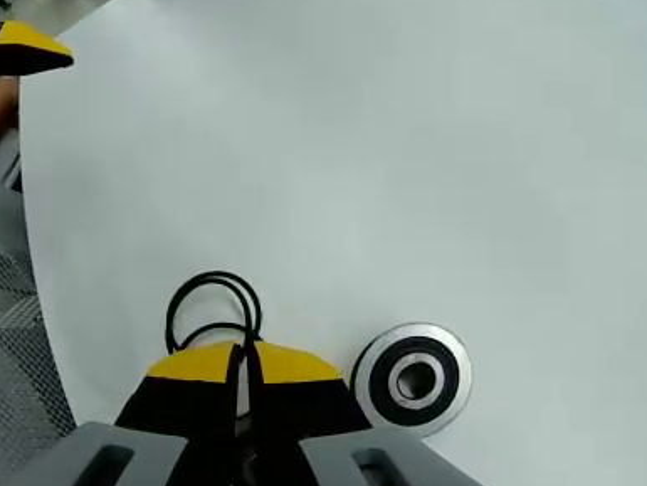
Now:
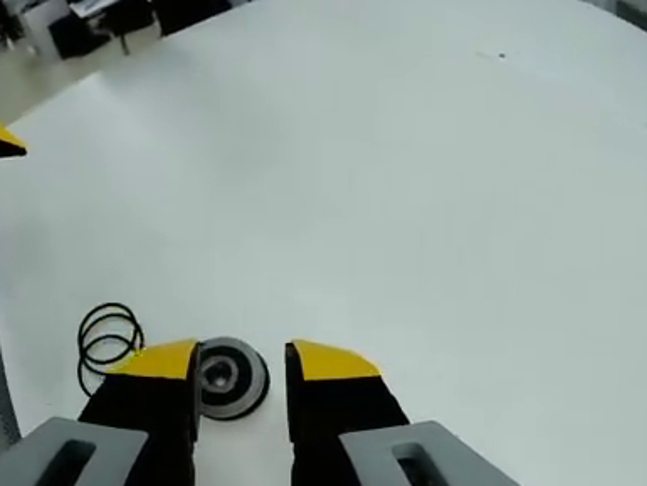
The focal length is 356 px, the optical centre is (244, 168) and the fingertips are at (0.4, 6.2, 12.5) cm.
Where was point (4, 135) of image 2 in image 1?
[40, 41]
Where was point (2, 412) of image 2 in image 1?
[47, 393]
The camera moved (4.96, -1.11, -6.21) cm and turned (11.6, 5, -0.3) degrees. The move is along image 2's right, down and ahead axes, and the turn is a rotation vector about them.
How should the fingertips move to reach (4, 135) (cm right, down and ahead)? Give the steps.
Same point in image 1: (40, 41)
Lens distortion: too large to triangulate
Estimated depth: about 21.9 cm
Right of the camera: about -17.7 cm
Down from the camera: about -2.4 cm
From the fingertips = (right, down, depth) - fingertips = (-17.7, -2.4, 21.9) - (0.4, 6.2, 12.5) = (-18.1, -8.6, 9.4) cm
Between the fingers? no
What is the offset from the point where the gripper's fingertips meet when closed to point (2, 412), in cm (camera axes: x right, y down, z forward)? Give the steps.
Same point in image 1: (47, 393)
Lens distortion: too large to triangulate
Estimated depth: about 15.4 cm
Right of the camera: about -16.2 cm
Down from the camera: about 16.4 cm
From the fingertips = (right, down, depth) - fingertips = (-16.2, 16.4, 15.4) - (0.4, 6.2, 12.5) = (-16.6, 10.2, 2.9) cm
Between the fingers? no
